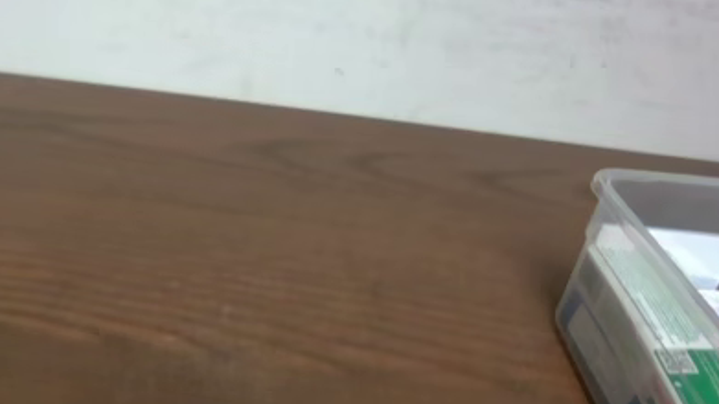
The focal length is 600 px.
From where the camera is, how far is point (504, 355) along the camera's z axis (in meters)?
0.36

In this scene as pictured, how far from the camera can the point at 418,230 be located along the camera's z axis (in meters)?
0.46

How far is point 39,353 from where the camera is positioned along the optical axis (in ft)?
0.96

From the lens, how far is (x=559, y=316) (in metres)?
0.39

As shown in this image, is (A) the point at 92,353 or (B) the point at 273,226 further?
(B) the point at 273,226

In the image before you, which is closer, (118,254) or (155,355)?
(155,355)

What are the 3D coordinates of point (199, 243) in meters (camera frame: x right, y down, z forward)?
(-0.111, 0.028, 0.401)

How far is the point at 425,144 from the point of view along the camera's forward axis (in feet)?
1.96

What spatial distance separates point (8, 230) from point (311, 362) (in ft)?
0.74

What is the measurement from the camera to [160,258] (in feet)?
1.25

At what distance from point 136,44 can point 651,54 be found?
49.3cm

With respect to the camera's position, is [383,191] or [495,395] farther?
[383,191]

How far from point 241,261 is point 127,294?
79mm

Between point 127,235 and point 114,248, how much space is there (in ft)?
0.05

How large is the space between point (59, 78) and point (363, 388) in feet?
1.55

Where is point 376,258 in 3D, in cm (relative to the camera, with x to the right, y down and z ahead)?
(1.0, 4.0, 42.2)

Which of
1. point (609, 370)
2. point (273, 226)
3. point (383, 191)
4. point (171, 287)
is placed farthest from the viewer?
point (383, 191)

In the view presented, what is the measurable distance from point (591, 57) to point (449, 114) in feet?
0.45

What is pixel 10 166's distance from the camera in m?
0.44

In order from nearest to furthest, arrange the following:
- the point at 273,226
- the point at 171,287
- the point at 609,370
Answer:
1. the point at 609,370
2. the point at 171,287
3. the point at 273,226

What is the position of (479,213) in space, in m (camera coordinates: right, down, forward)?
(0.094, 0.011, 0.500)

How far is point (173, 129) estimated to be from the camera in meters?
0.54

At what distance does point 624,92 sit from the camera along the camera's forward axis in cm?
63.1
